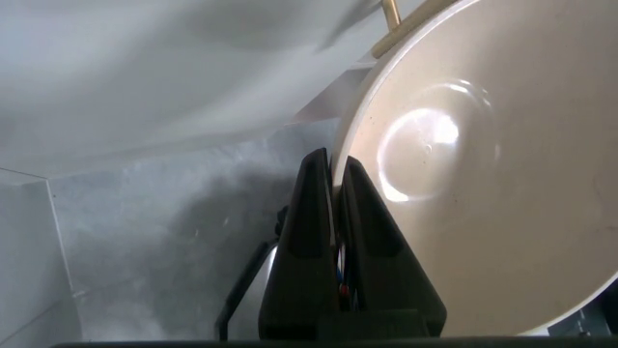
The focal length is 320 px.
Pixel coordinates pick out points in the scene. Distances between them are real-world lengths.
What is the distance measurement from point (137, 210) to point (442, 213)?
63.6cm

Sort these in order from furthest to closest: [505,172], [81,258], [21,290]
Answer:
[81,258]
[21,290]
[505,172]

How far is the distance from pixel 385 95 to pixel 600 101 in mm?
106

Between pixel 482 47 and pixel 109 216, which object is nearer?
pixel 482 47

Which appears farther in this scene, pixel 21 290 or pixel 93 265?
pixel 93 265

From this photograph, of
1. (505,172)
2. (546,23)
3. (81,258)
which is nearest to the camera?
(546,23)

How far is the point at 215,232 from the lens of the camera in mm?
709

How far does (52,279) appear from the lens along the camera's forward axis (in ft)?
1.793

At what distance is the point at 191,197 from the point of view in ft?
2.236

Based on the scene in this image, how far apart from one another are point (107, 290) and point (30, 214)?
0.212 meters

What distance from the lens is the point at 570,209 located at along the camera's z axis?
165 millimetres

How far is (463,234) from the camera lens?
18.2cm

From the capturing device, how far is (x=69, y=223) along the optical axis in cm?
61.1

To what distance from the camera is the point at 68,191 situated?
0.610 metres

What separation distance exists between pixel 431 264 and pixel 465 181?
0.053 metres

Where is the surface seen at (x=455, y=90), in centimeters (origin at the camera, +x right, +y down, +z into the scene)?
(7.7, -4.7, 16.5)

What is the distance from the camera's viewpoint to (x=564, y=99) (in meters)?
0.158

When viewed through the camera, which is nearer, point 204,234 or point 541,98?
point 541,98

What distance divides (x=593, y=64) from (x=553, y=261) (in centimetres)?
9.8

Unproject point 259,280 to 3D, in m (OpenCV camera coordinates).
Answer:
(-0.083, 0.170, 0.529)

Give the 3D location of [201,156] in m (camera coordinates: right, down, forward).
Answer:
(-0.231, -0.050, 0.680)

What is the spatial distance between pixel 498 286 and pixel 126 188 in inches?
26.03

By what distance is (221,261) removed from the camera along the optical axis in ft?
2.341
